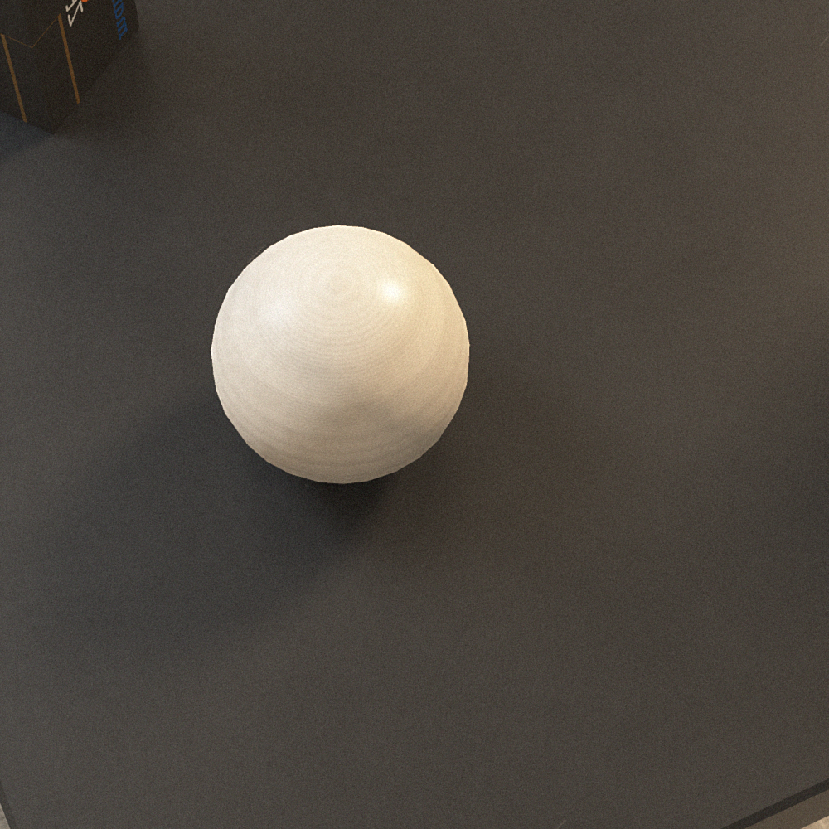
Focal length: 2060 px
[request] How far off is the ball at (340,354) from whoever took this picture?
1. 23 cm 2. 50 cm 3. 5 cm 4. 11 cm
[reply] 2
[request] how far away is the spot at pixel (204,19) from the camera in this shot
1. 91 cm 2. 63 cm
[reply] 2
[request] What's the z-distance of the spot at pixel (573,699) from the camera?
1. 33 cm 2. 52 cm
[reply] 2
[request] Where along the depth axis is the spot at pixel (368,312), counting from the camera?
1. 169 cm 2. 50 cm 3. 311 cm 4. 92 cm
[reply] 2
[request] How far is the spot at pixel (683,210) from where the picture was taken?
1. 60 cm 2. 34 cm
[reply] 1
